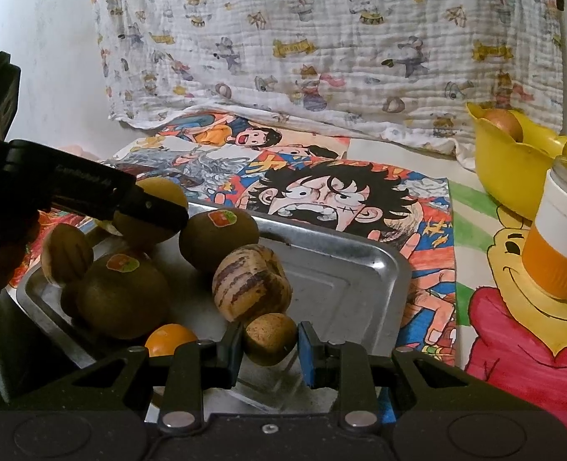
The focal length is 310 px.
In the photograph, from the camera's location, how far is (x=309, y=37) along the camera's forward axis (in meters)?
0.43

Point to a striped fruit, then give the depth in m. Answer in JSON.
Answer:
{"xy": [250, 286], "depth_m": 0.174}

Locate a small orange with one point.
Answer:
(169,338)

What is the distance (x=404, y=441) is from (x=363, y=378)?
26 mm

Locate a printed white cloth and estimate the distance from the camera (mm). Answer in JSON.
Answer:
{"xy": [329, 51], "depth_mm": 430}

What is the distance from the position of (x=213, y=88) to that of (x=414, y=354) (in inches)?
23.78

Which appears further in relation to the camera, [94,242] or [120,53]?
[120,53]

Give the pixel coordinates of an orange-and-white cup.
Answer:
(562, 243)

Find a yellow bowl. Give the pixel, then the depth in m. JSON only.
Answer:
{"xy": [508, 168], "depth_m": 0.270}

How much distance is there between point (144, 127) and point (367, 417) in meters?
0.78

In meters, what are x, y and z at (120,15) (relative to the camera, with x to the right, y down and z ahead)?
(-0.387, -0.540, 0.548)

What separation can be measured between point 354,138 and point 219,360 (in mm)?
467

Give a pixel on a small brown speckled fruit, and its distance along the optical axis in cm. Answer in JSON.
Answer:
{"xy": [269, 336], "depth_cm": 12.8}

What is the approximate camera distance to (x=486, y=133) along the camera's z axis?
0.932ft

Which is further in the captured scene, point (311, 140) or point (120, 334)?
point (311, 140)

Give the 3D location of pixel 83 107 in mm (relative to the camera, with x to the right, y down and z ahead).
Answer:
(-648, -422, 810)

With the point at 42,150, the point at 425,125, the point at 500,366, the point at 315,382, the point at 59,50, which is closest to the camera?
the point at 315,382

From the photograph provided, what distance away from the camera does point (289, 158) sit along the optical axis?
0.44 m

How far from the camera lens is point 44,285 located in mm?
223

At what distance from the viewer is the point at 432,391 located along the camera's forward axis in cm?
6.0

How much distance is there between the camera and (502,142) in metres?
0.26

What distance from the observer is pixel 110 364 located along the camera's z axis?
7.1 centimetres

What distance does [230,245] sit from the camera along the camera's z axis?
0.733 ft
